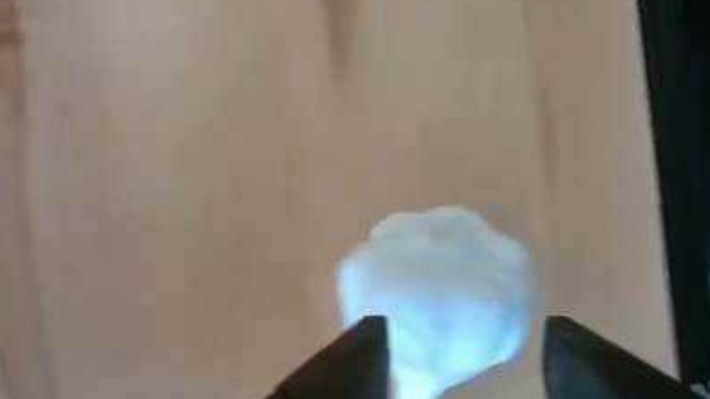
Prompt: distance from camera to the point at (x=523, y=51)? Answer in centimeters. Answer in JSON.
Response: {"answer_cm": 21.5}

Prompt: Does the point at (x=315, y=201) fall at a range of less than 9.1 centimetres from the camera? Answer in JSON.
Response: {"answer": false}

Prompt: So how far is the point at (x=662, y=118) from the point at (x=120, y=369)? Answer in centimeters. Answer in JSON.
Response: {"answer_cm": 21.5}

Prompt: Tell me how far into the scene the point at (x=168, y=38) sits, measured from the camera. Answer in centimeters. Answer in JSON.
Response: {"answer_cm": 18.6}

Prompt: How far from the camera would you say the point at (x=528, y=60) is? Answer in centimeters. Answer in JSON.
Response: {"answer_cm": 21.5}

